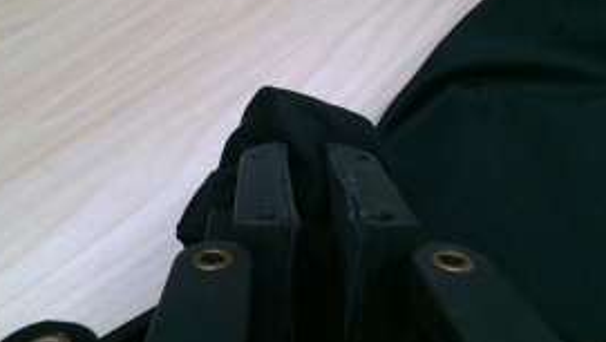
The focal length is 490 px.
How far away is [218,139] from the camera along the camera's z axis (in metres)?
0.218

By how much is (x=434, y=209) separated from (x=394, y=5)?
0.374 ft

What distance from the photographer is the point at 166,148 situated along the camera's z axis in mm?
216

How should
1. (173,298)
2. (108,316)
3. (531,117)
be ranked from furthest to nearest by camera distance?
(531,117) → (108,316) → (173,298)

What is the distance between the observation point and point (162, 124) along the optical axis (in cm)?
22.2

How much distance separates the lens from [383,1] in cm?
25.5

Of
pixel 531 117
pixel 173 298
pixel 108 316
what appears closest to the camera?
pixel 173 298

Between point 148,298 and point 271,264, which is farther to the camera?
point 148,298

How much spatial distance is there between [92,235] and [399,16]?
0.181 m

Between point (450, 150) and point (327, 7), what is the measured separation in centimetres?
10.0

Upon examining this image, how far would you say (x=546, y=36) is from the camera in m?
0.240

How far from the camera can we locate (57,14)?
0.252m

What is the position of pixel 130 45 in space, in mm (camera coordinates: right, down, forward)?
(-89, -65, 243)

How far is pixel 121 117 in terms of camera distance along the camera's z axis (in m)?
0.223

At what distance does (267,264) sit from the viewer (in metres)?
0.080

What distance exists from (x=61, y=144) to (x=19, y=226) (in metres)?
0.042

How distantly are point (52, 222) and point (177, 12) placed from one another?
0.412ft

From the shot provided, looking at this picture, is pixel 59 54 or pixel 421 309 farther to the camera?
pixel 59 54

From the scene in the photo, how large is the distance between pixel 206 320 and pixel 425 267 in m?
0.033

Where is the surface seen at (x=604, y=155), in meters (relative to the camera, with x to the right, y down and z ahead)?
(0.126, -0.007, 0.213)

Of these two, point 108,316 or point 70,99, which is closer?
point 108,316

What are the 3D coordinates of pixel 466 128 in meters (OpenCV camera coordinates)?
(0.071, -0.019, 0.218)

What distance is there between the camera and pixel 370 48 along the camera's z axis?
24.1cm
